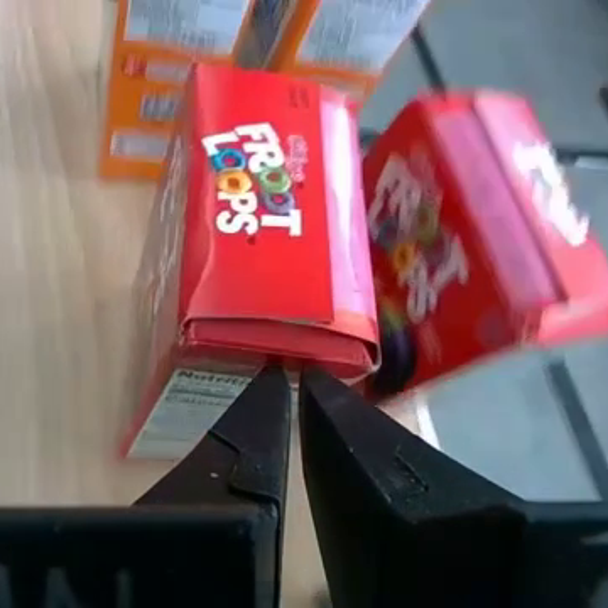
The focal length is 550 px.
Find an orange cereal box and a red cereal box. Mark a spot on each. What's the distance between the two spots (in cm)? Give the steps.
Orange cereal box: pixel (174, 32), depth ≈ 17.6 cm
Red cereal box: pixel (497, 281), depth ≈ 13.0 cm
Offset in the image plane ≈ 11.6 cm
Depth offset = 17.6 − 13.0 = 4.6 cm
Total distance = √(offset in the image plane² + depth offset²) = √(11.6² + 4.6²) = 12.5 cm
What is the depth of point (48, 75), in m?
0.260
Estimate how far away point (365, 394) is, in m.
0.180
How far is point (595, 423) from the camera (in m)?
1.413
